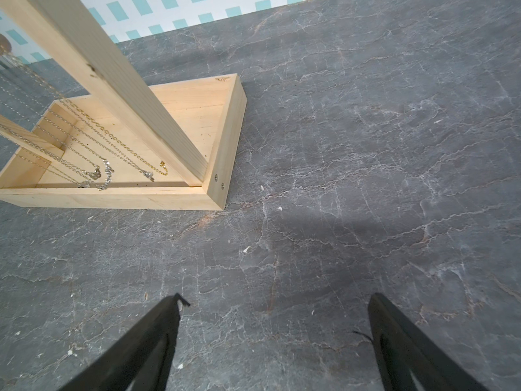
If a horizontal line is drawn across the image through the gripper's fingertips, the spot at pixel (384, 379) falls below it.
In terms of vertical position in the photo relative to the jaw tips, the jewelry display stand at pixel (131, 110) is further up.
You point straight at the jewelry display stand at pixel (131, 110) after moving 90 mm left and 67 mm up.
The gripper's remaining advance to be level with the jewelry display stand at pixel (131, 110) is 81 mm.
